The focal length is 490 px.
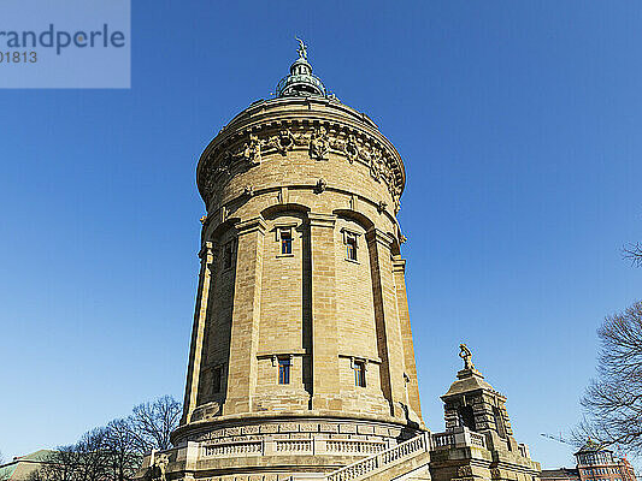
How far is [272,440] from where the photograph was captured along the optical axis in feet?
63.1

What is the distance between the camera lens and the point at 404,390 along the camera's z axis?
2452 cm

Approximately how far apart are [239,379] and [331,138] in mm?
14173

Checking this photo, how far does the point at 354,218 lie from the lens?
27155 mm

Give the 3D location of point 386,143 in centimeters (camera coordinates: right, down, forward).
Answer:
(409, -611, 3073)

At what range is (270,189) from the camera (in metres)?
26.5

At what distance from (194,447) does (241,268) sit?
897cm

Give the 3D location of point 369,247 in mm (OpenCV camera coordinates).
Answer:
(2707, 368, 27470)

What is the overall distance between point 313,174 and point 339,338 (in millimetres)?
9152

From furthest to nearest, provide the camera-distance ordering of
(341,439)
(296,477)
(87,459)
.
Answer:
1. (87,459)
2. (341,439)
3. (296,477)

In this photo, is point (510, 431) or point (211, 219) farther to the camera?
point (211, 219)

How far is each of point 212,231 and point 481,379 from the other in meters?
16.3

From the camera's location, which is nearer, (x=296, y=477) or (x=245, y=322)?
(x=296, y=477)

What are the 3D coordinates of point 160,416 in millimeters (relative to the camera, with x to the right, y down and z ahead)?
(-17335, 19079, 52304)

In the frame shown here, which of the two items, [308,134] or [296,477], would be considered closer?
[296,477]

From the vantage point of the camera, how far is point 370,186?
28.6m

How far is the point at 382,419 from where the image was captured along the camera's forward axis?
21517mm

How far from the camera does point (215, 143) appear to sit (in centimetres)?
2984

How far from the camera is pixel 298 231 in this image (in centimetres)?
2575

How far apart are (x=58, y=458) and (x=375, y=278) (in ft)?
188

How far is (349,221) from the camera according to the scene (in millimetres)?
27040

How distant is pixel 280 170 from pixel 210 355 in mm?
10584

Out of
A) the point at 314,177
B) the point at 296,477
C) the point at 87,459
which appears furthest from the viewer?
the point at 87,459
